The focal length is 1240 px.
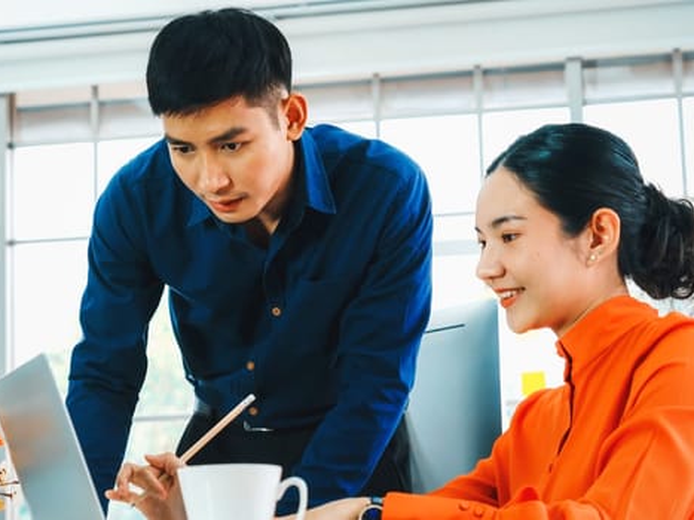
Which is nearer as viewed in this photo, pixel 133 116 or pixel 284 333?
pixel 284 333

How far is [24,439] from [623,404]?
627mm

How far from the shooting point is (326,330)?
179cm

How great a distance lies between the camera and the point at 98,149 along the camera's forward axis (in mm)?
6808

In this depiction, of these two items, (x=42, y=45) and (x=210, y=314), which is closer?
(x=210, y=314)

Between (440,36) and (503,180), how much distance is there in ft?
16.6

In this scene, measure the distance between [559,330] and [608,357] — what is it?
93mm

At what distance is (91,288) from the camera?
180 centimetres

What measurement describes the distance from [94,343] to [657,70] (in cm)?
516

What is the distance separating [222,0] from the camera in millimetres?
5962

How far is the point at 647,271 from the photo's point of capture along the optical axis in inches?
58.5

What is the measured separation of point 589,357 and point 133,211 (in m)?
0.74

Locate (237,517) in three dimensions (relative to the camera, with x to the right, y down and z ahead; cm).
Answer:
(-8, 20, 95)

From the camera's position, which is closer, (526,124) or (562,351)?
(562,351)

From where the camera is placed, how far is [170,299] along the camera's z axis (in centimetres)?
189

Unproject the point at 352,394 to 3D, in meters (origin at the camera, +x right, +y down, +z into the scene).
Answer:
(0.01, 0.18, 1.66)

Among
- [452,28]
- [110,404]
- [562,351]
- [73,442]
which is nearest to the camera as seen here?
[73,442]

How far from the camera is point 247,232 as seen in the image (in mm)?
1806

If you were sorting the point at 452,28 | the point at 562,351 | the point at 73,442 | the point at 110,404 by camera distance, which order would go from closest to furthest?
the point at 73,442, the point at 562,351, the point at 110,404, the point at 452,28

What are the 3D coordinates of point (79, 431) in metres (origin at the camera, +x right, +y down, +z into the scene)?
(-0.36, 0.23, 1.65)

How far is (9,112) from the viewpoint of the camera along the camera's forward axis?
22.6 feet

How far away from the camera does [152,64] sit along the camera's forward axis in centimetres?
149

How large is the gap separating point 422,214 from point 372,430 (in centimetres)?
36
